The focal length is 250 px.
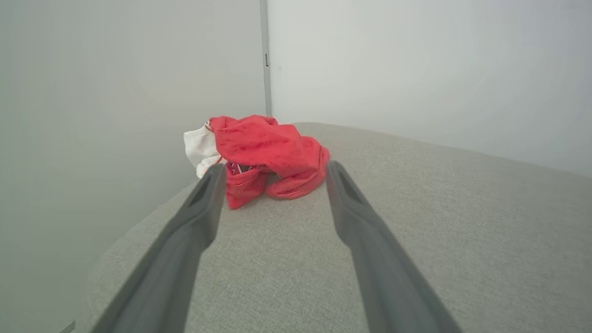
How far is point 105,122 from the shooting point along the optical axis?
0.421 metres

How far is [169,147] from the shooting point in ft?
1.797

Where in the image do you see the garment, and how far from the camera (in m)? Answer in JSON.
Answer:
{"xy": [268, 151], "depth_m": 0.303}

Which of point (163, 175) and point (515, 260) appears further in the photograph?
point (163, 175)

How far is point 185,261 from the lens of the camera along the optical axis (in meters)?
0.069

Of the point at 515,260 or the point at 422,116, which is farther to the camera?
the point at 422,116

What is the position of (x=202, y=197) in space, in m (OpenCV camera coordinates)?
(-0.032, 0.011, 0.085)

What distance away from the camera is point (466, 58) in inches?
21.22

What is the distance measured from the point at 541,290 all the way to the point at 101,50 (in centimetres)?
63.9

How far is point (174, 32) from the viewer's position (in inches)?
18.88

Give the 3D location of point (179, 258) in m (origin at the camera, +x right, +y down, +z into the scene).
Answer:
(-0.031, 0.025, 0.067)

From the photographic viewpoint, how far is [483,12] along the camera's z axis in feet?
1.600

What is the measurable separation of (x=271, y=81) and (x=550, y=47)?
0.680 metres

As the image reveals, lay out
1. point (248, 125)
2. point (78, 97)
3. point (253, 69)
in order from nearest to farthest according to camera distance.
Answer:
1. point (248, 125)
2. point (78, 97)
3. point (253, 69)

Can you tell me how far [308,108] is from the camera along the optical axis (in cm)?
79.5

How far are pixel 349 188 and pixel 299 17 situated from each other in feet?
2.342

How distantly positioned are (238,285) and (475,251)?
230 mm

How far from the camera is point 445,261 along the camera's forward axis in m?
0.242
